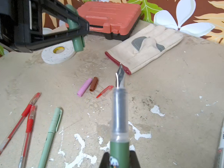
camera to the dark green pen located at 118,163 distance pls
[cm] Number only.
7.3

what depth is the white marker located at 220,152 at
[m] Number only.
0.219

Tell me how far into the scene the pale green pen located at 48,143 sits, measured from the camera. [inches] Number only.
10.4

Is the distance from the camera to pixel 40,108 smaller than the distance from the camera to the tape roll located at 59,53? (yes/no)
yes

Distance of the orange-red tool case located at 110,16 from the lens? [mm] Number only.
489

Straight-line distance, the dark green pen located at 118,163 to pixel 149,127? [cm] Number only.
21.3

